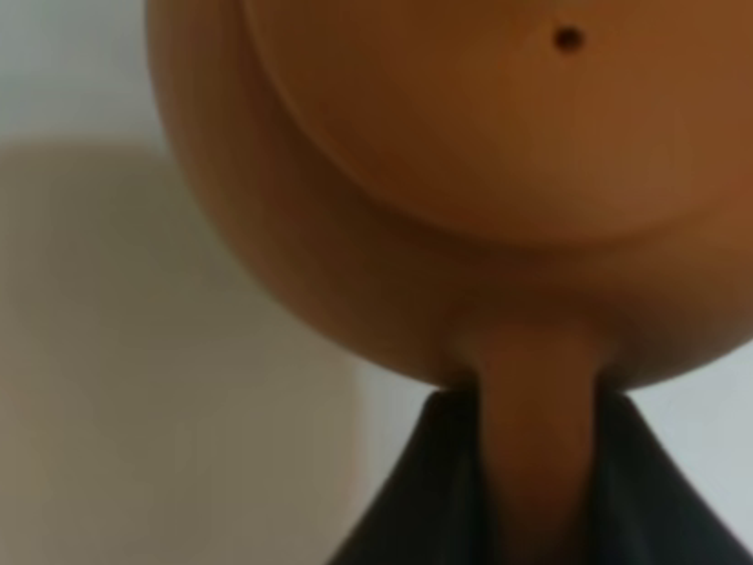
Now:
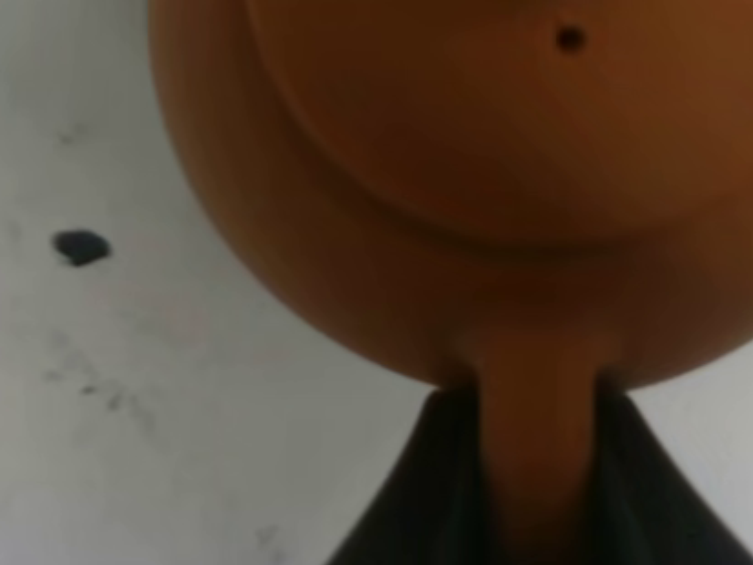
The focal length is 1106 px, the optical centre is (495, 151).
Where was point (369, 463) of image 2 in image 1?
out of view
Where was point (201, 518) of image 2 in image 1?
out of view
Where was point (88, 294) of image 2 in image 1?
out of view
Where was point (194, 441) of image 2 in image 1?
out of view
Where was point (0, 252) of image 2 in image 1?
out of view
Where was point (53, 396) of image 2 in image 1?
out of view
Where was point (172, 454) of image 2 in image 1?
out of view
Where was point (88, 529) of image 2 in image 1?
out of view
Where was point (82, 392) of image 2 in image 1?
out of view
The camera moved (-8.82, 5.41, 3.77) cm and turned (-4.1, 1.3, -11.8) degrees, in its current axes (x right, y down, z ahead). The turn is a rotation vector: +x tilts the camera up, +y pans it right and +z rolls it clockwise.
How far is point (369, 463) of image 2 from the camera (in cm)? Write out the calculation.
In image 1: out of view, so can't triangulate
Depth ≈ 19.0 cm
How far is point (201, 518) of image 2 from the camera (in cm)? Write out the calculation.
In image 1: out of view, so can't triangulate
Depth ≈ 19.3 cm
